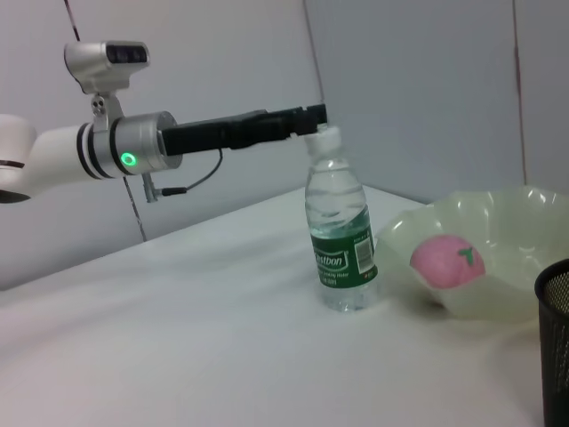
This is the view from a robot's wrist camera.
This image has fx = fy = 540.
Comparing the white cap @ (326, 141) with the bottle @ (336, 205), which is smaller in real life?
white cap
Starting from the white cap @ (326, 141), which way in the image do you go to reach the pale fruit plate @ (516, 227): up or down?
down
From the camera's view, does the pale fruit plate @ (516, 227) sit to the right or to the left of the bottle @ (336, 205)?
right
